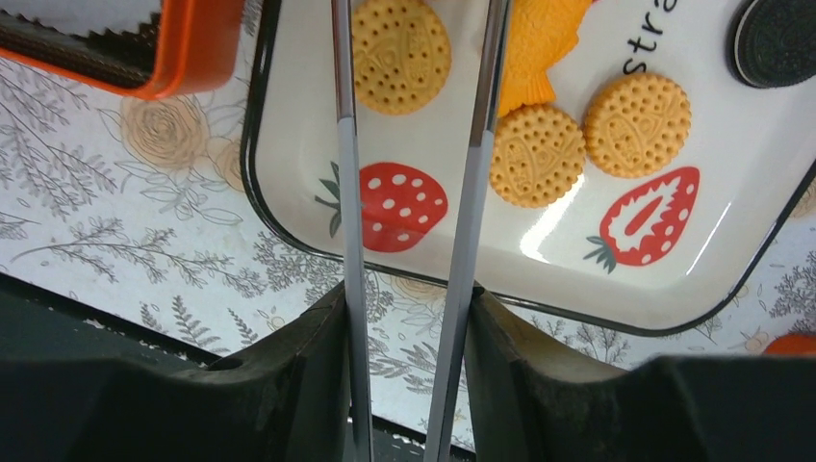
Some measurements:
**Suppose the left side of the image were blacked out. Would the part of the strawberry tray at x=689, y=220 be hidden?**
no

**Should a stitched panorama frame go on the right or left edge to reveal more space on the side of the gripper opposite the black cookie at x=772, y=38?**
left

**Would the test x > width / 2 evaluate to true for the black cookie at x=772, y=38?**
yes

